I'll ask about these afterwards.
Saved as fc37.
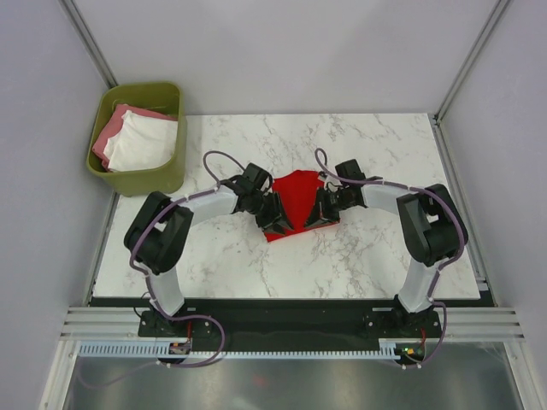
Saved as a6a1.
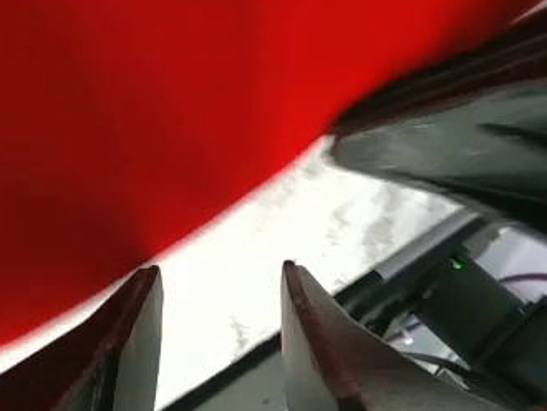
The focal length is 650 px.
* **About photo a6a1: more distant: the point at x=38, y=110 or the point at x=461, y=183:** point at x=461, y=183
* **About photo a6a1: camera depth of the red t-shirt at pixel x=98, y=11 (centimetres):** 10.6
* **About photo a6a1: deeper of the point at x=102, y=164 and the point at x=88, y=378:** point at x=102, y=164
